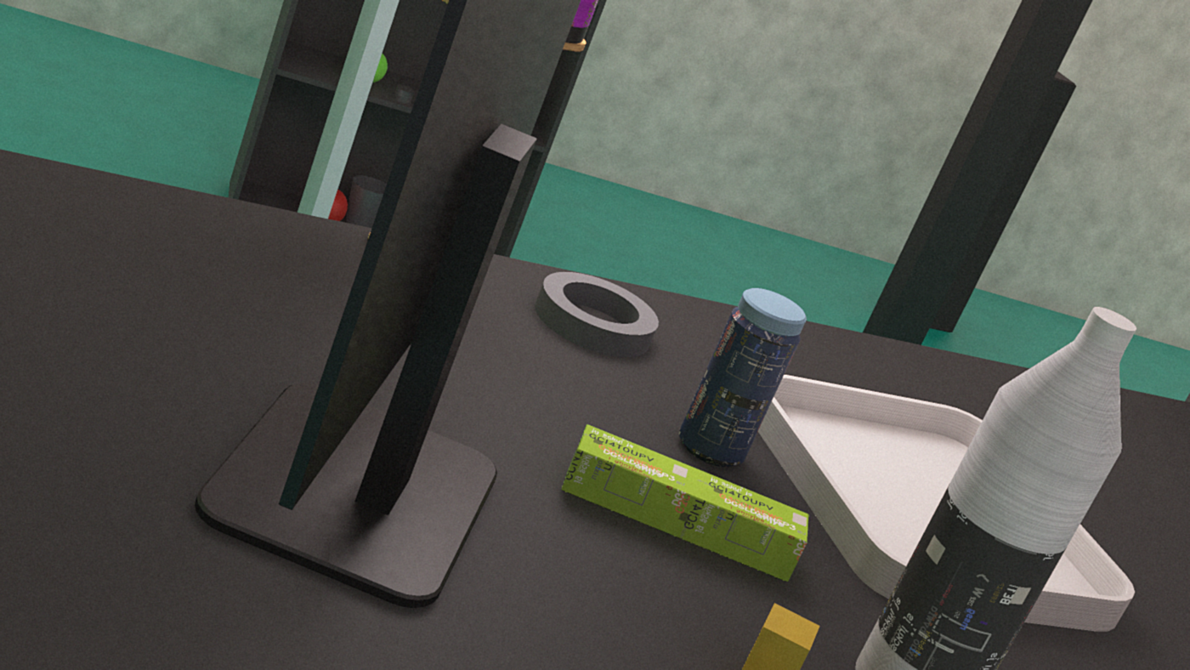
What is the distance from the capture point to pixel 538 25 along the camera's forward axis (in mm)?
1099

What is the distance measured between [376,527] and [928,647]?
0.38 m

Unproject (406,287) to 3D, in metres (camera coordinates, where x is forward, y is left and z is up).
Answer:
(0.990, 0.109, 0.027)

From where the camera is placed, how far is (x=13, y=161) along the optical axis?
145.9cm

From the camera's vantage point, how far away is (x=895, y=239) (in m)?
4.30

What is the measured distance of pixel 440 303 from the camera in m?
1.10

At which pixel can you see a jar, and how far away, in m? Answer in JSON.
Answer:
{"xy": [742, 377], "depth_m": 1.389}

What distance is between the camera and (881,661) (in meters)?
1.19

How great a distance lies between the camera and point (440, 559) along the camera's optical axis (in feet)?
3.73

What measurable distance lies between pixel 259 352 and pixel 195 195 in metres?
0.27

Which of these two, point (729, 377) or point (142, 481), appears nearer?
point (142, 481)

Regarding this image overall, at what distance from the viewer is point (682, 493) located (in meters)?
1.28

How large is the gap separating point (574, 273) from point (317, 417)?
76.3cm

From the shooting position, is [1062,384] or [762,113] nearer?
[1062,384]

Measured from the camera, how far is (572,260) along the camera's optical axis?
3564 millimetres

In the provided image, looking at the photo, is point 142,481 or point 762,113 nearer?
point 142,481

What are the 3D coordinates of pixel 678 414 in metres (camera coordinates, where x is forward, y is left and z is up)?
(1.492, -0.073, -0.069)

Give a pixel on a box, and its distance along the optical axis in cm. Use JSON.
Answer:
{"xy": [687, 502], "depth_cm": 128.6}

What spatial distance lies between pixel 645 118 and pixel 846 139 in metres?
0.50
